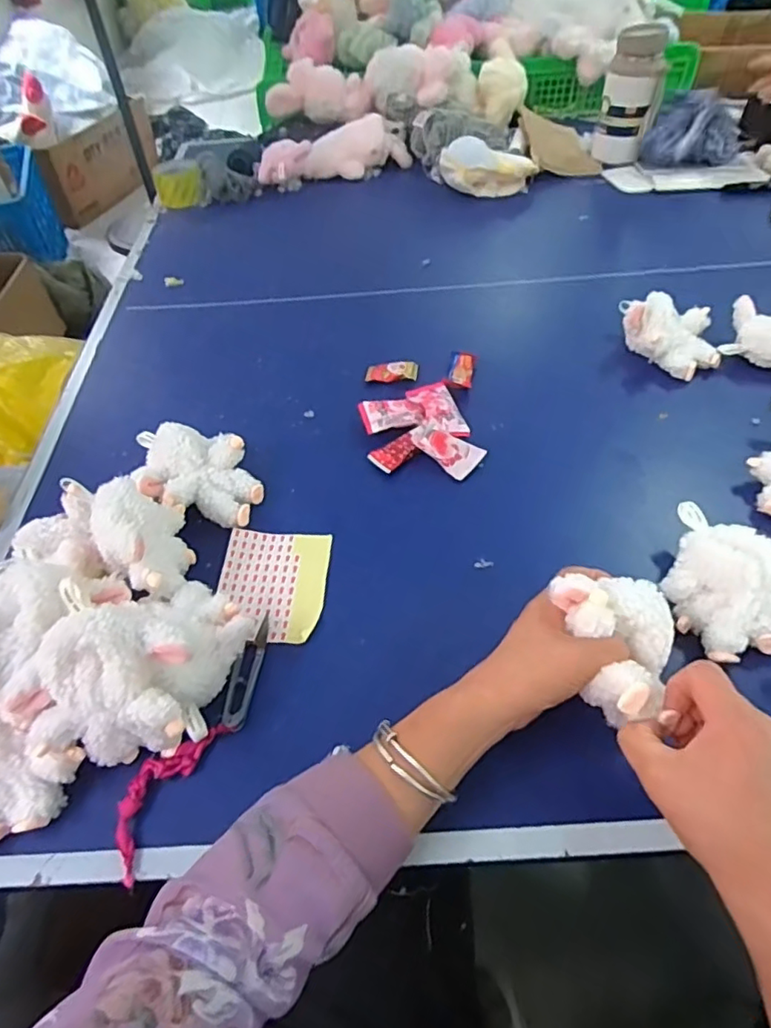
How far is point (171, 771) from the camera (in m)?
0.427
